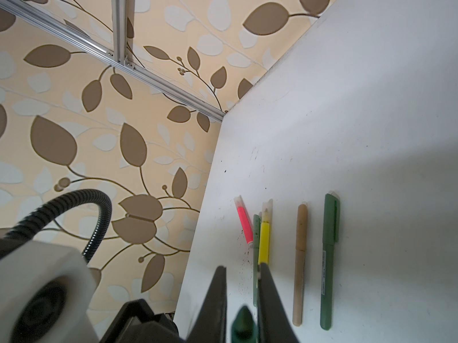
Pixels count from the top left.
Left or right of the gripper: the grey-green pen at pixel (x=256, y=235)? right
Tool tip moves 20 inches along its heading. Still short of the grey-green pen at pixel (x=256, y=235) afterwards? no
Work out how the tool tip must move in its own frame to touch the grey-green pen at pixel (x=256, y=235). right: 1.2 inches, then down: 6.8 inches, then forward: 7.9 inches
